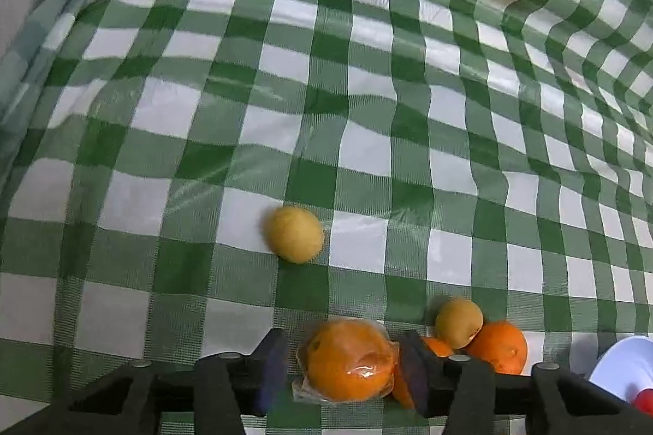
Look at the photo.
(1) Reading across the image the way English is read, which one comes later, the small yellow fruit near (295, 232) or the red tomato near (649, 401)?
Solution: the red tomato
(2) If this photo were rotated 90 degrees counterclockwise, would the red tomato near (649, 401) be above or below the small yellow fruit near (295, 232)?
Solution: above
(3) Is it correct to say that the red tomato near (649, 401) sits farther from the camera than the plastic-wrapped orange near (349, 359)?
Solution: yes
